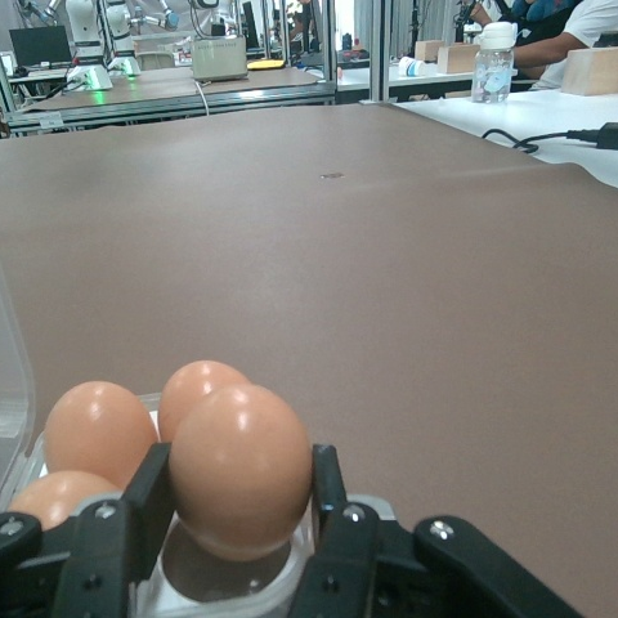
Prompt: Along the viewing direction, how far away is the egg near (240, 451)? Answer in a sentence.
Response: Measured from the camera, the egg near (240, 451) is 5.2 inches away.

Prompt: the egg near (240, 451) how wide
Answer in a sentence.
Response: The real-world width of the egg near (240, 451) is close to 1.5 inches.

